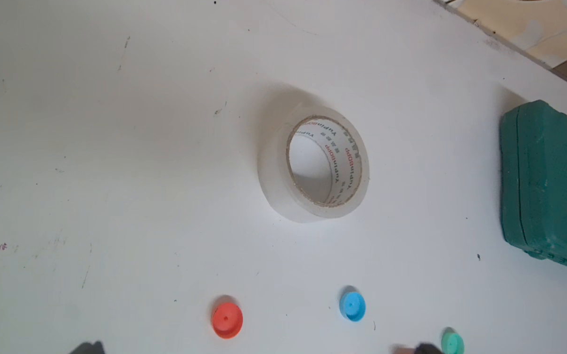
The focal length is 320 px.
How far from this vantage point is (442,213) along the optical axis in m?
0.41

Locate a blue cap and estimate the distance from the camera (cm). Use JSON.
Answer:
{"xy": [351, 305], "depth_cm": 32.0}

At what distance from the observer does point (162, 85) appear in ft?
0.93

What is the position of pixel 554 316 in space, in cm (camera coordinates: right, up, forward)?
(36.6, -17.9, 45.9)

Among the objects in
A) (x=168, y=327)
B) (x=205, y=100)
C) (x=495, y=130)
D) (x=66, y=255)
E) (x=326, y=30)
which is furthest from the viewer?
(x=495, y=130)

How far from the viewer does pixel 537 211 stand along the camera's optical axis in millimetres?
416

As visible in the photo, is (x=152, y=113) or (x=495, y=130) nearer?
(x=152, y=113)

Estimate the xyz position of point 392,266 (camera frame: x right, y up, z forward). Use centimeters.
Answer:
(11.7, -9.2, 35.5)

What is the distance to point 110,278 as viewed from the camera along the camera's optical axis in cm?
23.2

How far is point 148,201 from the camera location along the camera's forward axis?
25.6 centimetres

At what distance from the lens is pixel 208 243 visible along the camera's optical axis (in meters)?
0.27

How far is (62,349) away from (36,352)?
1.6 centimetres

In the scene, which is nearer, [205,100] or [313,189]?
[205,100]

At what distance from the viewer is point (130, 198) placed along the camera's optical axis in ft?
0.82

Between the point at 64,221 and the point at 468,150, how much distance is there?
47.9 centimetres

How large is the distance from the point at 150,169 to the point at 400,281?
0.924 feet

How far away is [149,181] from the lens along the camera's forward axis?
259mm

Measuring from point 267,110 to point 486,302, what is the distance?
13.66 inches
